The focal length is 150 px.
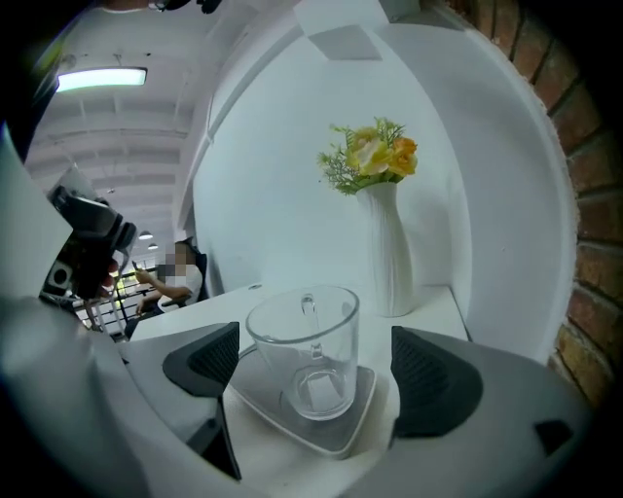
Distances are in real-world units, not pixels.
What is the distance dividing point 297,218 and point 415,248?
1.283 ft

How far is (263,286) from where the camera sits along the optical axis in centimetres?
69.3

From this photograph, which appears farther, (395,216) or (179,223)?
(179,223)

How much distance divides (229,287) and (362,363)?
1.204 meters

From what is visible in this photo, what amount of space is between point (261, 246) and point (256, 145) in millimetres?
526

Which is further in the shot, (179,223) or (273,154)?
(179,223)

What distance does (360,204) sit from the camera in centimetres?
25.3

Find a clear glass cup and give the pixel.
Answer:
[303, 339]

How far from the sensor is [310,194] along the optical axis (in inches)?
18.92

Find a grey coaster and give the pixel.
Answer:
(284, 428)

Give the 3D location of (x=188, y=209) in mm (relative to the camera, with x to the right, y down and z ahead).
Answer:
(-2614, -853, 2496)

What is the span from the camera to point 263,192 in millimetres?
640

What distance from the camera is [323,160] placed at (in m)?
0.251

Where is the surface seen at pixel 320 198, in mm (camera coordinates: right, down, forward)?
(26, -165, 457)

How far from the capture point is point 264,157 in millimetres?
608

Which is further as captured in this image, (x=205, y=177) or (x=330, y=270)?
(x=205, y=177)

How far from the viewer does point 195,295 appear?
1.048 meters

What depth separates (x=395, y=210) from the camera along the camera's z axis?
225 millimetres

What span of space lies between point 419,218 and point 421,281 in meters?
0.155
